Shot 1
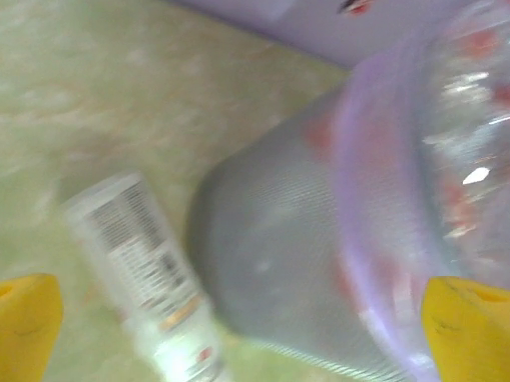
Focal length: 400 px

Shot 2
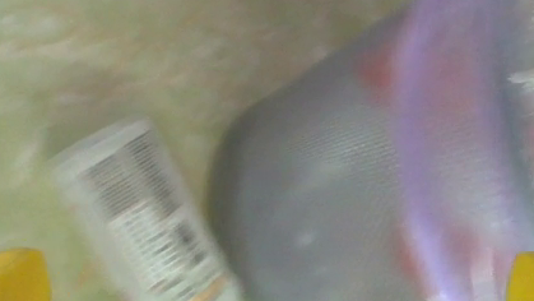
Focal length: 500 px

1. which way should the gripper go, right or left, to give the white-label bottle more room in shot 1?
right
